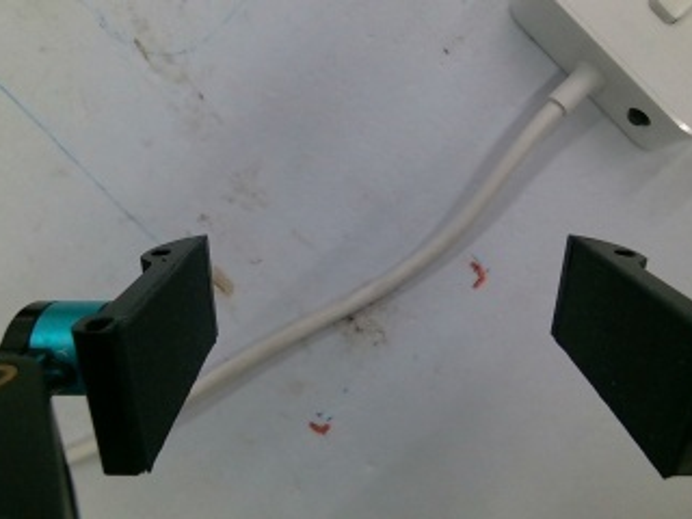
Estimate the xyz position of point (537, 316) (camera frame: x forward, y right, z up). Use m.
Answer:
(0.197, 0.080, -0.024)

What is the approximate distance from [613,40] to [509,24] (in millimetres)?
44

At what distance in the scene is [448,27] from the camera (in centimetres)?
19.1

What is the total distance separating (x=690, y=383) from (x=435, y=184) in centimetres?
13.5

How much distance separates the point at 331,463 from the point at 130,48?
0.202m

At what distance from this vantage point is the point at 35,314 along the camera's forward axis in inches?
3.20

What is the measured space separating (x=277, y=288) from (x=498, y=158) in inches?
4.23

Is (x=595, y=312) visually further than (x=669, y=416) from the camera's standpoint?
Yes

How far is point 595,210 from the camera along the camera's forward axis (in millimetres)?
193

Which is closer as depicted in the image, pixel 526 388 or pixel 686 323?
pixel 686 323

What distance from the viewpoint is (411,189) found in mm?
196

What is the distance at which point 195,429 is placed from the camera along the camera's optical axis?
209 mm

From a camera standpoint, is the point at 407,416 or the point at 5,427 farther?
the point at 407,416

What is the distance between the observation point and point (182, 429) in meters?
0.209

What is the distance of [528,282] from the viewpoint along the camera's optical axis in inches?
7.73

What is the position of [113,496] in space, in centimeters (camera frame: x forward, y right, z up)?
(21.4, -10.7, -10.9)

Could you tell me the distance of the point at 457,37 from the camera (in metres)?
0.191
